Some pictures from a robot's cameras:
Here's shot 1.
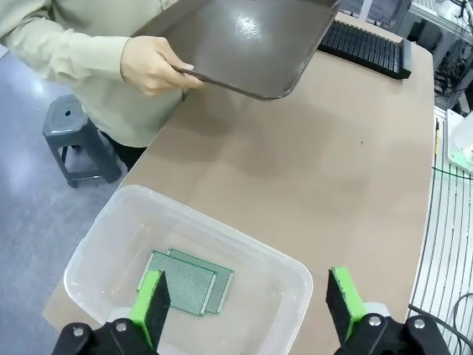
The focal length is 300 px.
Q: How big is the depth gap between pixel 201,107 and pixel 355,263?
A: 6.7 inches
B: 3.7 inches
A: A
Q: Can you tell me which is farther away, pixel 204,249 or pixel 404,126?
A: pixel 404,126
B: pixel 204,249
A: A
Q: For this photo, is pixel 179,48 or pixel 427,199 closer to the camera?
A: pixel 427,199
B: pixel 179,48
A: B
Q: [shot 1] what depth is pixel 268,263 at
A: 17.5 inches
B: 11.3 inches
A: A
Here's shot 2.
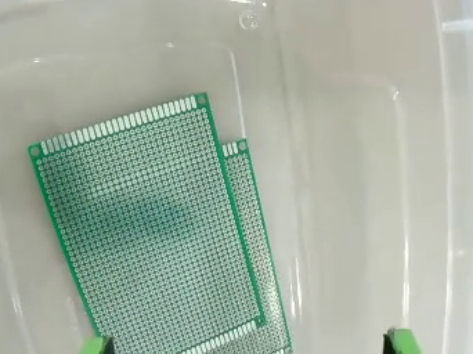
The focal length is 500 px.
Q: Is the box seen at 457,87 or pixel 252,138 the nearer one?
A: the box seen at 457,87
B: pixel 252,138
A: A
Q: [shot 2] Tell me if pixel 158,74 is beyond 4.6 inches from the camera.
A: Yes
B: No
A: A
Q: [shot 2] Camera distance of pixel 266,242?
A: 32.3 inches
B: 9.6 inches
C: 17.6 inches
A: B
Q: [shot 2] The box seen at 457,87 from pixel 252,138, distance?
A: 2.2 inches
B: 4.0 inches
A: B
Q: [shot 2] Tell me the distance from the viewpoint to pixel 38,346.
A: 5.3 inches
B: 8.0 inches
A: B
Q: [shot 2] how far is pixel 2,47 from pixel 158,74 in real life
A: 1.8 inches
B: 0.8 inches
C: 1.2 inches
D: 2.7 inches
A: D
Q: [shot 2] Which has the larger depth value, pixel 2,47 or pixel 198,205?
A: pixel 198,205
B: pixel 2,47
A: A
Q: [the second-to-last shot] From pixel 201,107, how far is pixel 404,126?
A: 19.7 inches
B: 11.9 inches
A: A
